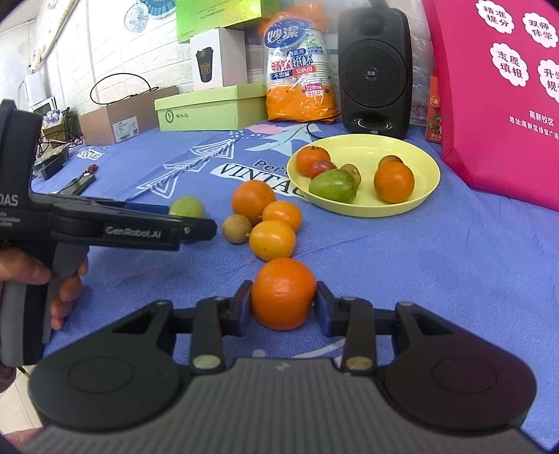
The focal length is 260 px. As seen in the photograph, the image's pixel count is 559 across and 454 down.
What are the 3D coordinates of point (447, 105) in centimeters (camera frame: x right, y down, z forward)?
(21.6, -15.4, 26.3)

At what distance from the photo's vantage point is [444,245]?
0.194 m

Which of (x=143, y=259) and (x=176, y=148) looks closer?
(x=143, y=259)

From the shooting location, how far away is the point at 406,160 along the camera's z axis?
0.313 m

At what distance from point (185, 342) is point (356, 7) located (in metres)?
0.604

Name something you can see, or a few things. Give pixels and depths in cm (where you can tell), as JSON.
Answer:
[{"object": "green box", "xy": [210, 110], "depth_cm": 50.2}, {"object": "pink bag", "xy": [503, 94]}, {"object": "black speaker", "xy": [376, 68], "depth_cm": 34.3}]

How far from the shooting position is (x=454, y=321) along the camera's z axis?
5.19 inches

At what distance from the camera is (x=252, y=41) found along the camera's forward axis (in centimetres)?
53.0

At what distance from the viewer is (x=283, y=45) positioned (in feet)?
1.430

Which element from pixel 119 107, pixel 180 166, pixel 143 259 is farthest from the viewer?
pixel 119 107

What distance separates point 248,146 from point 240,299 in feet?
1.181

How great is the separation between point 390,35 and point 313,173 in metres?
0.276

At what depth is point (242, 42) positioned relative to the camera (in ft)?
1.698

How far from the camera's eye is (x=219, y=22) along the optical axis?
0.445 meters

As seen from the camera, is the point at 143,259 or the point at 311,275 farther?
the point at 143,259

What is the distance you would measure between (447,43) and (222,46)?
0.454m

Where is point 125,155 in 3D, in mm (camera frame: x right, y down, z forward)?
(-346, -152, 488)

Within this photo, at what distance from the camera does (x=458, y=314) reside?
0.445 feet
